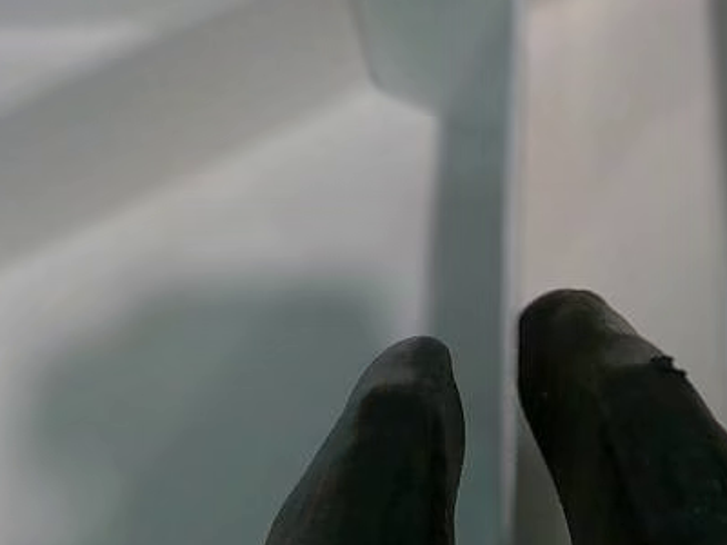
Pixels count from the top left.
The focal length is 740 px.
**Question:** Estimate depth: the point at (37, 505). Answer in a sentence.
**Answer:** Seen from the camera, the point at (37, 505) lies at a depth of 14.3 cm.

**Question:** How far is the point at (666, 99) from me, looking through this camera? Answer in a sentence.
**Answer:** From the viewpoint of this photo, the point at (666, 99) is 13.7 cm away.

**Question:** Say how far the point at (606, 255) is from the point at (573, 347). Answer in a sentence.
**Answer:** The Euclidean distance from the point at (606, 255) to the point at (573, 347) measures 4.7 cm.

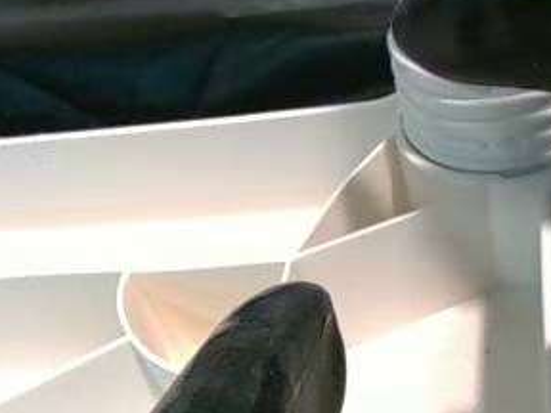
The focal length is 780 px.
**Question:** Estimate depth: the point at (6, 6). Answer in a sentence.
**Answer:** Seen from the camera, the point at (6, 6) lies at a depth of 31.5 cm.

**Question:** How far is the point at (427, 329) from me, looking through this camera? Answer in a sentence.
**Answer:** From the viewpoint of this photo, the point at (427, 329) is 17.4 cm away.

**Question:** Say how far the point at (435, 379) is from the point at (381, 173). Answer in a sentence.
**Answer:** The Euclidean distance from the point at (435, 379) to the point at (381, 173) measures 5.0 cm.

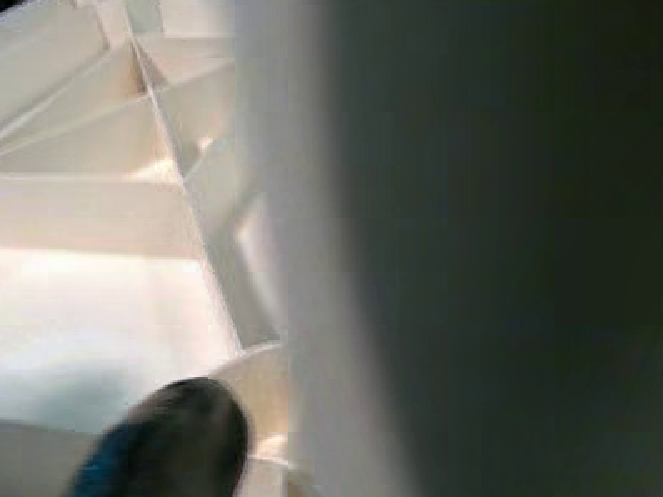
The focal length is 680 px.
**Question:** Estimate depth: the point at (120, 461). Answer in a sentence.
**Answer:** Seen from the camera, the point at (120, 461) lies at a depth of 6.6 cm.

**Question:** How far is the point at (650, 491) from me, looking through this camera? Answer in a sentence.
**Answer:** From the viewpoint of this photo, the point at (650, 491) is 5.8 cm away.

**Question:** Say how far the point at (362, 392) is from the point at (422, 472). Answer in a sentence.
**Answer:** The Euclidean distance from the point at (362, 392) to the point at (422, 472) measures 1.0 cm.

